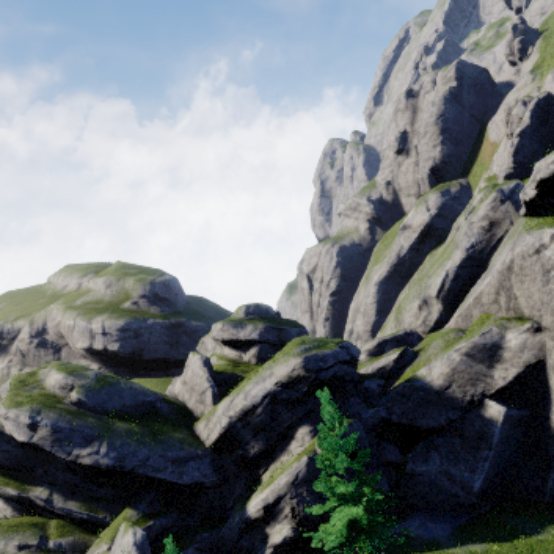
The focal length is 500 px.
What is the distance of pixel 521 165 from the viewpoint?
53379 mm

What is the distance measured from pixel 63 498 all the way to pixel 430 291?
33871 mm

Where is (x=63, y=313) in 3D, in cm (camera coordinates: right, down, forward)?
(-2614, 459, 6314)

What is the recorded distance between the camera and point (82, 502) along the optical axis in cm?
3355

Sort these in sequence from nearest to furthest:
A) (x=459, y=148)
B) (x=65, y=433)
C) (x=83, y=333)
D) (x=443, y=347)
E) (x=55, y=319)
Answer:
1. (x=65, y=433)
2. (x=443, y=347)
3. (x=83, y=333)
4. (x=55, y=319)
5. (x=459, y=148)

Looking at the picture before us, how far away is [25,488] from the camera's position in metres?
34.2

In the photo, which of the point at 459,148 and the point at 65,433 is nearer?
the point at 65,433

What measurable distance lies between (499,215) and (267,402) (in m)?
30.1

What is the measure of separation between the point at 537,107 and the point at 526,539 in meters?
44.7

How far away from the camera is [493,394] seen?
33.6 meters

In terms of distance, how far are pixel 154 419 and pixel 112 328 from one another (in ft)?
79.4

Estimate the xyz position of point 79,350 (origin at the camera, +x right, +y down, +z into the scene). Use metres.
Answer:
(-22.95, 8.75, 59.60)

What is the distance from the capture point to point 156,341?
5850 cm

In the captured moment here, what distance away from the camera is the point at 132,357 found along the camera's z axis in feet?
187

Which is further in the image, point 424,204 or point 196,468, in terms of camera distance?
point 424,204

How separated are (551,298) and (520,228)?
8.06 meters

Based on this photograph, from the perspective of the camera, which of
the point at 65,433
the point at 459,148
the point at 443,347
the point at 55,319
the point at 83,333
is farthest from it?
the point at 459,148

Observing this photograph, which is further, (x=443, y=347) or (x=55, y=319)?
(x=55, y=319)

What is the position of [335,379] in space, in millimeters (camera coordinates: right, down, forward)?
(3802, 6640, 32027)

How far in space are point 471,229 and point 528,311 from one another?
50.2 ft

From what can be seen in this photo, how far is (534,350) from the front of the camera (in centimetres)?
3260

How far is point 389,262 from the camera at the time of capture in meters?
66.5

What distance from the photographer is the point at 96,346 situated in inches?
2266
